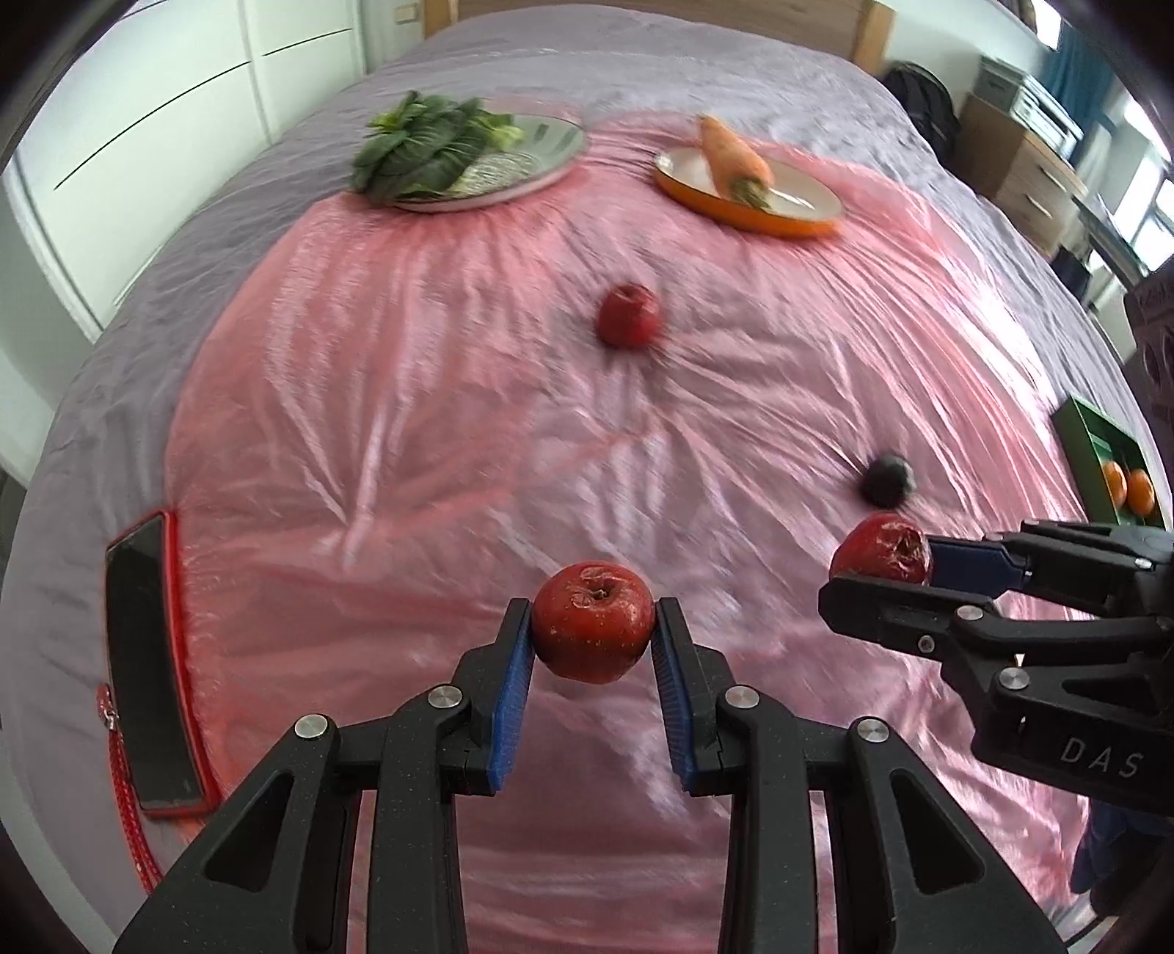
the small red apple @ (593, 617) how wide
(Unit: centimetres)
2.9 cm.
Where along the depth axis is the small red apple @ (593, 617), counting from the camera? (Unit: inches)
3.9 in.
